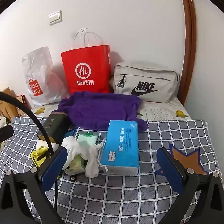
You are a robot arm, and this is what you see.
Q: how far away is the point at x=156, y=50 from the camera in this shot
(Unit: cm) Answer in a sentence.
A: The distance between the lens and the point at x=156, y=50 is 51.0 cm.
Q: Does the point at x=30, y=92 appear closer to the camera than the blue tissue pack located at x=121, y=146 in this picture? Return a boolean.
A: false
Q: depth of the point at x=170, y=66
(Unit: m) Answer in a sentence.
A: Relative to the camera, the point at x=170, y=66 sits at a depth of 0.558 m.
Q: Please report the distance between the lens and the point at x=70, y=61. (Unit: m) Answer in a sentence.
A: The depth of the point at x=70, y=61 is 0.462 m.
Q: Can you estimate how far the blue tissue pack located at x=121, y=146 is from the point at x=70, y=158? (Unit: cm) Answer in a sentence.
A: Measured point to point, the point at x=70, y=158 and the blue tissue pack located at x=121, y=146 are 13.0 cm apart.
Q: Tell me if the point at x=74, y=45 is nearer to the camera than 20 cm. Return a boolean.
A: false
